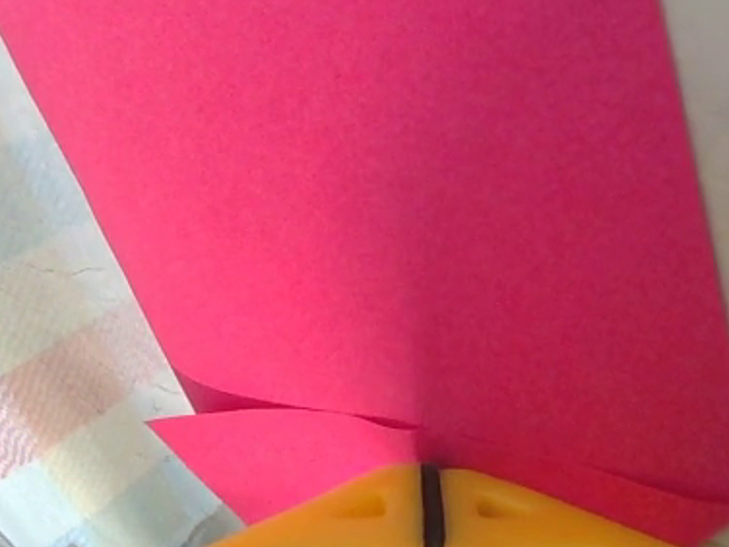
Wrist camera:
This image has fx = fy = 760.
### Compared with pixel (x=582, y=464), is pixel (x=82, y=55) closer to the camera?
Nope

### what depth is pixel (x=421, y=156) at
0.066 metres

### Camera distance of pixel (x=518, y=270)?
0.065 metres

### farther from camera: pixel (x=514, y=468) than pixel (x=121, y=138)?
Nope

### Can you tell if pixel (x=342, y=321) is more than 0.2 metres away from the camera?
Nope

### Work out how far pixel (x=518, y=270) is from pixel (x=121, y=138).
0.063 metres

